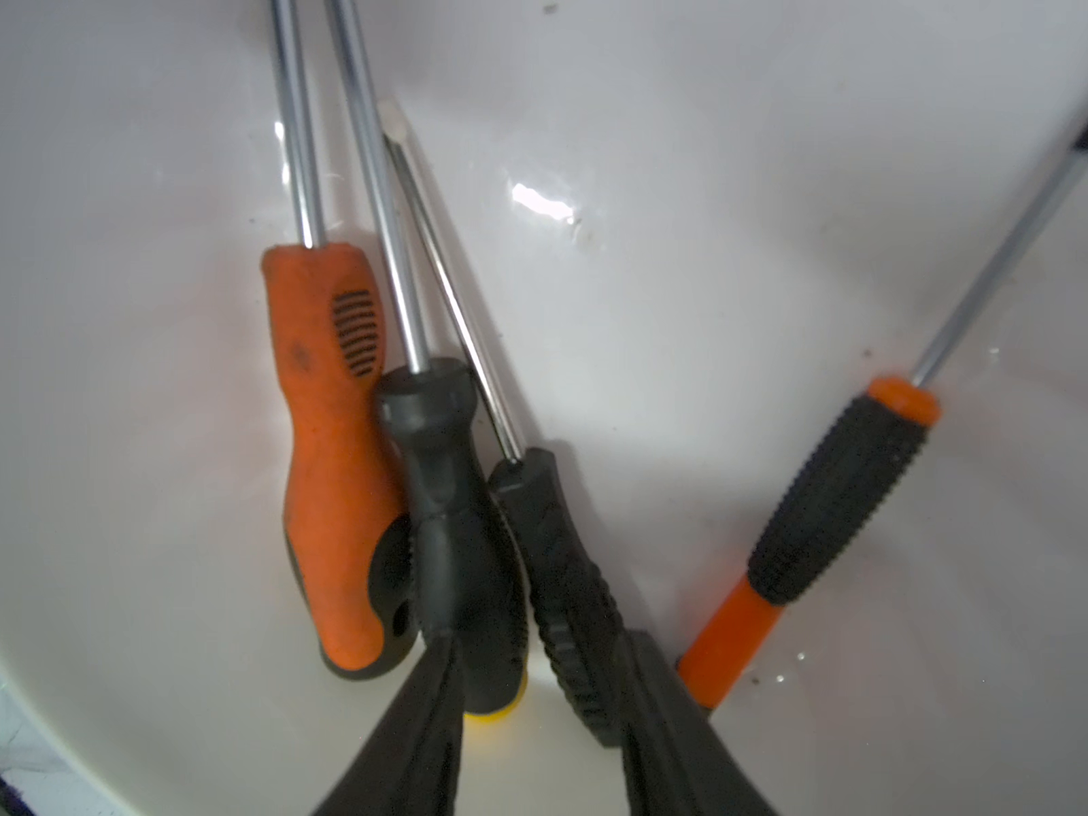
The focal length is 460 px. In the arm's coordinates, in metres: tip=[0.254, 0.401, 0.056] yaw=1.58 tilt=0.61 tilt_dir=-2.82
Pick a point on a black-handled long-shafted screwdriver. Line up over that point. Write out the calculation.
Black-handled long-shafted screwdriver: pixel (577, 616)
Where the gripper would land: (549, 644)
Offset right in the picture: about 0.007 m
Offset up in the picture: about 0.007 m
Picture right, in the arm's axes = (cos(yaw), sin(yaw)) = (cos(1.58), sin(1.58)) = (-0.009, 1.000)
Picture up, in the arm's axes = (-sin(yaw), cos(yaw)) = (-1.000, -0.009)
Move = offset right * picture right + offset up * picture up = 0.007 * (-0.009, 1.000) + 0.007 * (-1.000, -0.009) = (-0.007, 0.007) m
New position = tip + move = (0.254, 0.401) + (-0.007, 0.007) = (0.247, 0.408) m
Length of the move = sqrt((-0.007)^2 + 0.007^2) = 0.010 m
Lined up already (within 0.02 m)? 0.010 < 0.02, so yes
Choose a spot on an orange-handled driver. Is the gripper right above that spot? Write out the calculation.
Orange-handled driver: pixel (347, 522)
Where the gripper would land: (549, 644)
Offset right in the picture: about -0.041 m
Offset up in the picture: about 0.026 m
Picture right, in the arm's axes = (cos(yaw), sin(yaw)) = (cos(1.58), sin(1.58)) = (-0.009, 1.000)
Picture up, in the arm's axes = (-sin(yaw), cos(yaw)) = (-1.000, -0.009)
Move = offset right * picture right + offset up * picture up = -0.041 * (-0.009, 1.000) + 0.026 * (-1.000, -0.009) = (-0.026, -0.041) m
New position = tip + move = (0.254, 0.401) + (-0.026, -0.041) = (0.228, 0.360) m
Length of the move = sqrt((-0.026)^2 + (-0.041)^2) = 0.049 m
Lined up (within 0.02 m)? 0.049 >= 0.02, so no
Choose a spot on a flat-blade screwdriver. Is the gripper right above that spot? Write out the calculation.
Flat-blade screwdriver: pixel (868, 449)
Where the gripper would land: (549, 644)
Offset right in the picture: about 0.062 m
Offset up in the picture: about 0.041 m
Picture right, in the arm's axes = (cos(yaw), sin(yaw)) = (cos(1.58), sin(1.58)) = (-0.009, 1.000)
Picture up, in the arm's axes = (-sin(yaw), cos(yaw)) = (-1.000, -0.009)
Move = offset right * picture right + offset up * picture up = 0.062 * (-0.009, 1.000) + 0.041 * (-1.000, -0.009) = (-0.042, 0.062) m
New position = tip + move = (0.254, 0.401) + (-0.042, 0.062) = (0.212, 0.463) m
Length of the move = sqrt((-0.042)^2 + 0.062^2) = 0.075 m
Lined up (within 0.02 m)? 0.075 >= 0.02, so no
